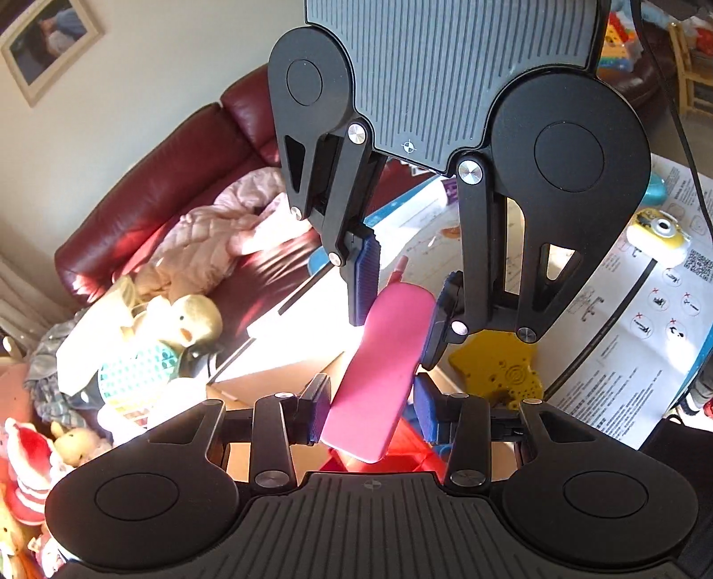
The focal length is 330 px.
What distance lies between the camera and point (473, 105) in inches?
2.59

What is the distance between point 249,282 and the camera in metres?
0.741

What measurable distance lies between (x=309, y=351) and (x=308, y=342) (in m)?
0.014

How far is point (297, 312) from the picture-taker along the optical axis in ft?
1.237

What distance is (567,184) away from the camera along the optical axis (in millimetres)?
64

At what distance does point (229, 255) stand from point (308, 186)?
768 mm

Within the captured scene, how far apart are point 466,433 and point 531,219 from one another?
0.198ft

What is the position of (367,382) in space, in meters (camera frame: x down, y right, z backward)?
(0.035, -0.001, -0.140)

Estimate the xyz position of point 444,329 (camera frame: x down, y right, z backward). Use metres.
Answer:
(0.011, 0.030, -0.130)

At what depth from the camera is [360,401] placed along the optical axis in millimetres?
139

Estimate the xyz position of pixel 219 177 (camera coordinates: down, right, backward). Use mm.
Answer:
(-431, -520, -1015)

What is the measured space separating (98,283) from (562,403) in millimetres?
1402

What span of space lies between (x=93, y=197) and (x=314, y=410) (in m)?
1.484

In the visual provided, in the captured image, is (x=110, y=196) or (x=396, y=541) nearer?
(x=396, y=541)

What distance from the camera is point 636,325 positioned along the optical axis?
0.941 feet

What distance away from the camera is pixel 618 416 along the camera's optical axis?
0.801 feet

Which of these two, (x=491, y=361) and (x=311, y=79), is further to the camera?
(x=491, y=361)

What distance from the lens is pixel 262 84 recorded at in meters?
0.949

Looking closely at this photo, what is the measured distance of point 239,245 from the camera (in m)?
0.809

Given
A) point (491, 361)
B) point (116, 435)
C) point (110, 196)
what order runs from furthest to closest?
point (110, 196) → point (116, 435) → point (491, 361)

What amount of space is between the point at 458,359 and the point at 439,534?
315mm

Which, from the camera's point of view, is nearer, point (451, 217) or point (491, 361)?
point (491, 361)

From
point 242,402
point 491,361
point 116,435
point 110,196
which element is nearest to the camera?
point 491,361
